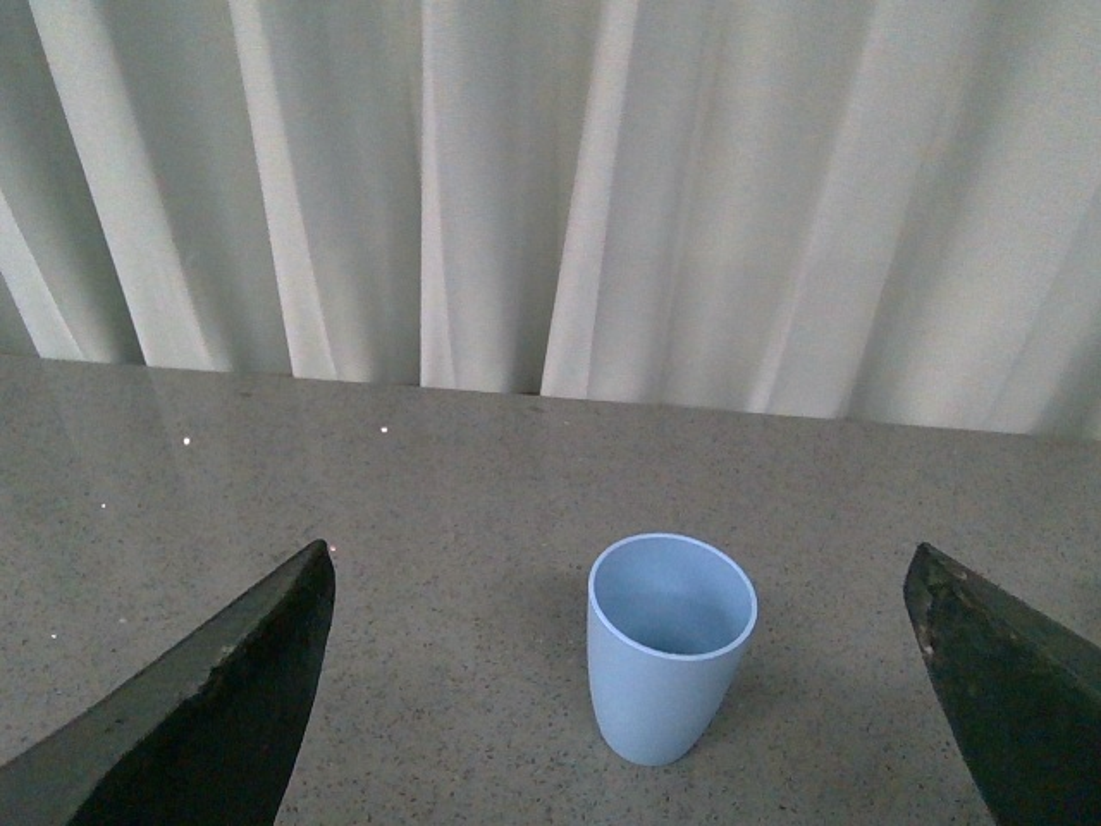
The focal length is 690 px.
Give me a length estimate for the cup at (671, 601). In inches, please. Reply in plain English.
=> The estimate for the length of the cup at (671, 601) is 4.5 inches.
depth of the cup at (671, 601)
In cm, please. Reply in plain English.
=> Along the camera's viewing axis, the cup at (671, 601) is 37.1 centimetres out.
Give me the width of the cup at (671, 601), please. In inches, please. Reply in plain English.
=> For the cup at (671, 601), the width is 2.8 inches.
